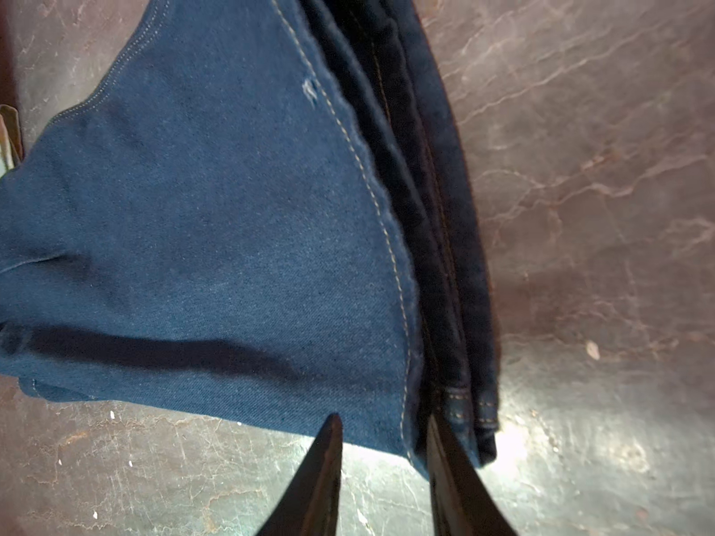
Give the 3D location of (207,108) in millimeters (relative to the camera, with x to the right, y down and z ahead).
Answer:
(-78, -79, 163)

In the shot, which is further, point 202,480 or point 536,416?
point 202,480

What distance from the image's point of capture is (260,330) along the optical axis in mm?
162

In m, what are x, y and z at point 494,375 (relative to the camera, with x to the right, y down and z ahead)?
(0.057, 0.042, 0.121)

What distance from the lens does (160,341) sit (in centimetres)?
20.2

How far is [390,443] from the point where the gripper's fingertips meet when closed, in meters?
0.05

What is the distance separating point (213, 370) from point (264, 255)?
71mm

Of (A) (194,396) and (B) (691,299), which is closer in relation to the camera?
(B) (691,299)

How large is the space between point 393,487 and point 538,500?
66 millimetres

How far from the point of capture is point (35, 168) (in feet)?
0.88

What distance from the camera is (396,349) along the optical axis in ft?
0.43

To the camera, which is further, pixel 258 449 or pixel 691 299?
pixel 258 449

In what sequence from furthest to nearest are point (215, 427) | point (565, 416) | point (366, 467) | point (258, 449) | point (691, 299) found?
1. point (215, 427)
2. point (258, 449)
3. point (366, 467)
4. point (565, 416)
5. point (691, 299)

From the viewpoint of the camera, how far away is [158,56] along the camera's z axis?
0.18m

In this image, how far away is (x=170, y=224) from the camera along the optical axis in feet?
0.61

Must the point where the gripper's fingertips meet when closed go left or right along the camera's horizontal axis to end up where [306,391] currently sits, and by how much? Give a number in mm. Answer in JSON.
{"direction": "left", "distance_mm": 31}

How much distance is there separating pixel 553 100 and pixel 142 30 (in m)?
0.23

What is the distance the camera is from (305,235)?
0.14 m

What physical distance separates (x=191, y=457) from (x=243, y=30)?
0.860ft

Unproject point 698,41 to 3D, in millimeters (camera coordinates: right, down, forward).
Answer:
(107, -67, 84)

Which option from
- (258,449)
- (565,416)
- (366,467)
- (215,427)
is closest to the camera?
(565,416)

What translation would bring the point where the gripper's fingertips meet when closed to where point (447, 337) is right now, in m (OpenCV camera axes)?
(0.030, -0.022, 0.026)

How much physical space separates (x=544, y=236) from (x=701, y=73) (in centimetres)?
6.4

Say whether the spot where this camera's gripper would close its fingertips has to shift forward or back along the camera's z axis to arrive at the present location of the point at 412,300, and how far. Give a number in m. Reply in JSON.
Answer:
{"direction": "forward", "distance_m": 0.027}

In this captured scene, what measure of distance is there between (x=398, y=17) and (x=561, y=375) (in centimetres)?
15.3

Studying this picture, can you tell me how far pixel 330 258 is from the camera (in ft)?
0.44

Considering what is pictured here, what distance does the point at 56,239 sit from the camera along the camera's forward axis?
254mm
